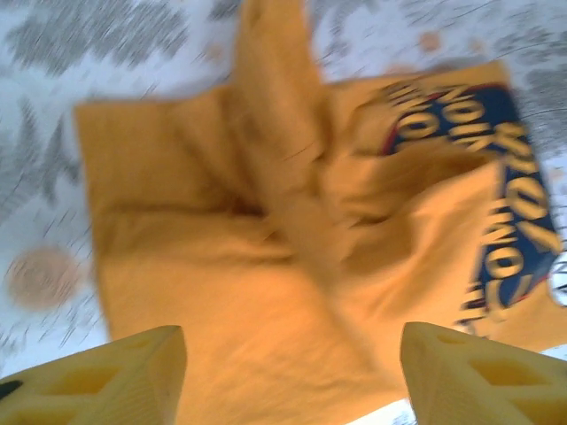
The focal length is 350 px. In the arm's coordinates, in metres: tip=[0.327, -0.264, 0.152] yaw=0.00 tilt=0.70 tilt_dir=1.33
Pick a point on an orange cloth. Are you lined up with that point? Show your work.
Orange cloth: at (257, 226)
Where the gripper would land, going straight down: (251, 313)
Gap right in the picture ≈ 0.003 m
Gap up in the picture ≈ 0.054 m
Picture right, in the arm's axes = (cos(yaw), sin(yaw)) = (cos(0.00), sin(0.00)) = (1.000, 0.000)
Picture up, in the arm's axes = (-sin(yaw), cos(yaw)) = (0.000, 1.000)
Move = gap right × picture right + gap up × picture up = 0.003 × (1.000, 0.000) + 0.054 × (0.000, 1.000) = (0.003, 0.054) m
Goal = tip + move = (0.327, -0.264) + (0.003, 0.054) = (0.330, -0.210) m
Length of the move = √(0.003² + 0.054²) = 0.054 m
Lined up (within 0.02 m)? 0.054 ≥ 0.02, so no
